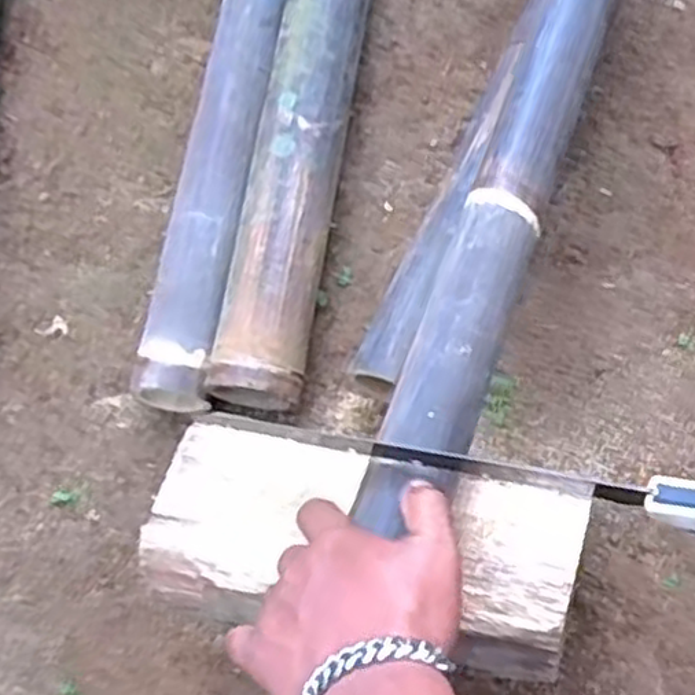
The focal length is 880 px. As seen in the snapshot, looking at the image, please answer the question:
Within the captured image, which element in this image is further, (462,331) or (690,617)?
(690,617)

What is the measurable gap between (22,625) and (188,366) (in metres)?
0.229

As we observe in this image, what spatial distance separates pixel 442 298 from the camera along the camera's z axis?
0.544 m

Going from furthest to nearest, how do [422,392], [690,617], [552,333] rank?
1. [552,333]
2. [690,617]
3. [422,392]

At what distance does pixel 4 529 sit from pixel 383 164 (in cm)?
42.8

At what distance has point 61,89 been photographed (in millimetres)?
907

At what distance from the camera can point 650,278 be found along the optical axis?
71.3 cm

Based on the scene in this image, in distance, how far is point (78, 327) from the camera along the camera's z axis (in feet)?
2.635

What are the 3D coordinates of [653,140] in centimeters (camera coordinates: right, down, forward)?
(27.5, -18.5, 76.4)

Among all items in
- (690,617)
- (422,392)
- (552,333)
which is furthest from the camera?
(552,333)

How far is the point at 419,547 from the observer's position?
43.3cm

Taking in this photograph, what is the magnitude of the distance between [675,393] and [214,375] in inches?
13.84

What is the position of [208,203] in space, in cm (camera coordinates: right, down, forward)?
(-10.2, -11.2, 75.9)

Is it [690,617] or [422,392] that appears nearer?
[422,392]

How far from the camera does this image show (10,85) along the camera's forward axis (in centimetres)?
92.0

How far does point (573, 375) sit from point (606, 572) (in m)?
0.160

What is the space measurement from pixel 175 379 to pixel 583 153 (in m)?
0.394

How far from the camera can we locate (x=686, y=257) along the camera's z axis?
71.6 cm

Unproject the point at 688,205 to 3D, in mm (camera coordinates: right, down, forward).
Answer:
(298, -124, 734)

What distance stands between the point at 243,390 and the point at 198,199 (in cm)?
17.1

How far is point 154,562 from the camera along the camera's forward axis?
569 millimetres

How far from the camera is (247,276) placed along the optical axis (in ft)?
2.330
